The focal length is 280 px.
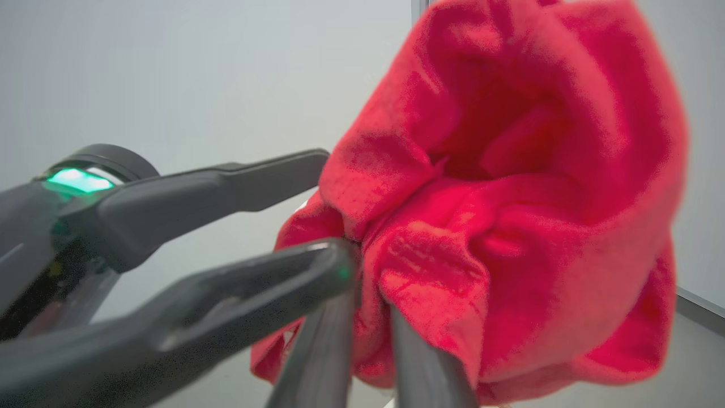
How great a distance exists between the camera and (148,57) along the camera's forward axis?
48.7 centimetres

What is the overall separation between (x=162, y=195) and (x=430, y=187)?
9.2cm

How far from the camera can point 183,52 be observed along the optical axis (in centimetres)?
50.1

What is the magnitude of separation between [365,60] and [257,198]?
0.519 meters

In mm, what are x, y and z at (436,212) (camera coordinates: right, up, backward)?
(23, -3, -86)

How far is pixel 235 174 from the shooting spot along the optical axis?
105 millimetres

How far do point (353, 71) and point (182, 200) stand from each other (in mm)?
519

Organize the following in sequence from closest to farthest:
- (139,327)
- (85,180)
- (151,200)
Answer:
(139,327), (151,200), (85,180)

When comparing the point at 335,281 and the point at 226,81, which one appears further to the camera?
the point at 226,81

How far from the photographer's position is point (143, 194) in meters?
0.094

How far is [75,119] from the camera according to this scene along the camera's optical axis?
1.585ft

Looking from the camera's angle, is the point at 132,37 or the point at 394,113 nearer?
the point at 394,113

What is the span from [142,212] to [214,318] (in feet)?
0.192

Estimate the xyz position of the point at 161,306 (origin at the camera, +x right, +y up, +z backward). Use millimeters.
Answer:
(-43, -22, -59)

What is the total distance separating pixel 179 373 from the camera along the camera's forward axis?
6.2 cm

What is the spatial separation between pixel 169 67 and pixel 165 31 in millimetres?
61

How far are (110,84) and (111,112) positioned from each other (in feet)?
0.163

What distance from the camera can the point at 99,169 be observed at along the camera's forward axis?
124 mm

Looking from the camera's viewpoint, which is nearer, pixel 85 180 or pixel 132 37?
pixel 85 180

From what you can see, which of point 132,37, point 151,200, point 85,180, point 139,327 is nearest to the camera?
point 139,327

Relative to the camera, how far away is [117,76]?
483 millimetres

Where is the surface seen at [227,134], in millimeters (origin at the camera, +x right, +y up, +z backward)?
(-280, 144, -580)

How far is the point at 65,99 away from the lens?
472 millimetres
